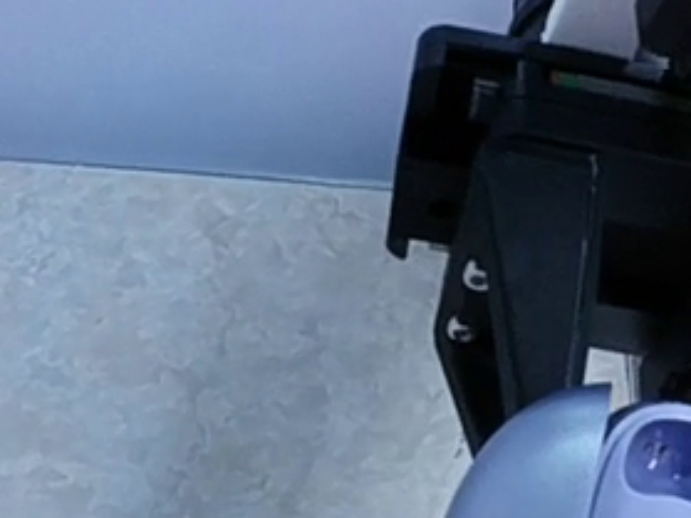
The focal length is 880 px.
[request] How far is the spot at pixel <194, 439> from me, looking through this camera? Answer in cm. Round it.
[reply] Somewhere near 47cm.
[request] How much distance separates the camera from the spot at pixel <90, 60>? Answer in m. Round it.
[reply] Roughly 0.75m.
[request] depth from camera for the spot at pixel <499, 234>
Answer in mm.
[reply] Roughly 142mm.
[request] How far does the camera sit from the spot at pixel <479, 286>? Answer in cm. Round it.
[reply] It's about 16cm away.
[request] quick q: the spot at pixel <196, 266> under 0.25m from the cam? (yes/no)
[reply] no
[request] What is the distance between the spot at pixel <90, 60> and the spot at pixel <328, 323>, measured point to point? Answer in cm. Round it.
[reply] About 36cm, straight-line.
